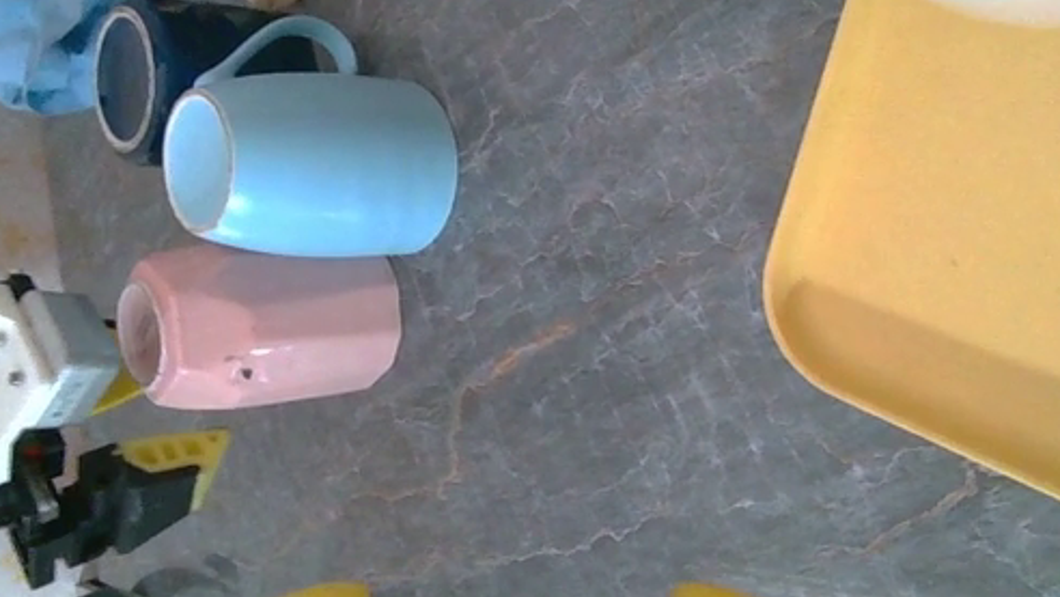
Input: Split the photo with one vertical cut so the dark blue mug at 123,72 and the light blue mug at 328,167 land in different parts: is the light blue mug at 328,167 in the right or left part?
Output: Right.
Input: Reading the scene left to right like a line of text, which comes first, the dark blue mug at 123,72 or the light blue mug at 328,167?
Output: The dark blue mug.
